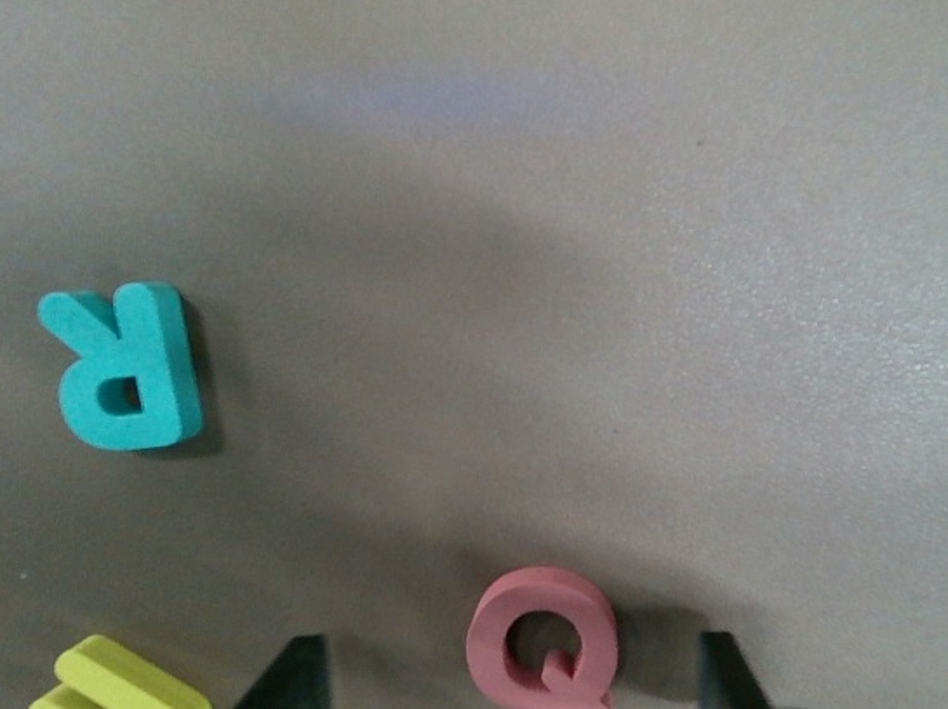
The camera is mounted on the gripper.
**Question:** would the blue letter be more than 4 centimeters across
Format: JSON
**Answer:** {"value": false}

